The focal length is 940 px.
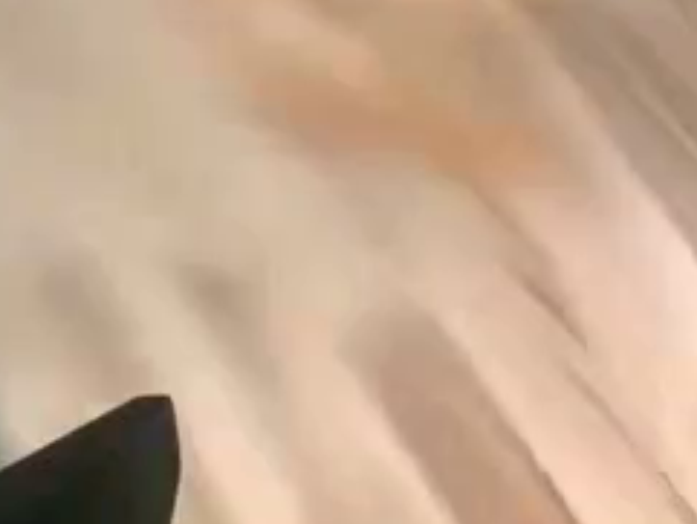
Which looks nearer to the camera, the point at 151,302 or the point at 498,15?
the point at 498,15

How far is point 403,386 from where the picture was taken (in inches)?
14.58

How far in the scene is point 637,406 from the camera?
0.325m

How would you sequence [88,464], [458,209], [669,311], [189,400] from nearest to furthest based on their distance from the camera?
[88,464] < [669,311] < [458,209] < [189,400]

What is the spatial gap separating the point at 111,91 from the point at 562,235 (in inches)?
8.81

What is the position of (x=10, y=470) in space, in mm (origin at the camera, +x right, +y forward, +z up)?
(-30, 88, -19)

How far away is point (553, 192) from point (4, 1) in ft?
0.965

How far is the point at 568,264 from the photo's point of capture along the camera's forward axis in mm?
338

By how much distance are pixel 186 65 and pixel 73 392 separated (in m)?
0.162

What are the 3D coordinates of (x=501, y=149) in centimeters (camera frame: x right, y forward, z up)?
(5.9, 35.1, 4.3)

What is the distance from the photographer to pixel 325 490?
0.388 m

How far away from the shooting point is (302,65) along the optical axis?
0.393 metres

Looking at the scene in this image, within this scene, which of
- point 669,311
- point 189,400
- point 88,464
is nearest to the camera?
point 88,464

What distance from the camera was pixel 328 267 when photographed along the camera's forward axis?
0.388 metres

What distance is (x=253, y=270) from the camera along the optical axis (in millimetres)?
406

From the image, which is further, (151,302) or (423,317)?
(151,302)

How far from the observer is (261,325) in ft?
1.325

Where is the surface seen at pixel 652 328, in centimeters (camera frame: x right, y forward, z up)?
(10.8, 32.3, -2.4)

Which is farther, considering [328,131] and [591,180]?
[328,131]

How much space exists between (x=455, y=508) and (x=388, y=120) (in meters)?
0.154

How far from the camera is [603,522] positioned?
330 millimetres

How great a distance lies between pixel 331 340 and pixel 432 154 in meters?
0.086

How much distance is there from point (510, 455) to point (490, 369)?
3.3 centimetres
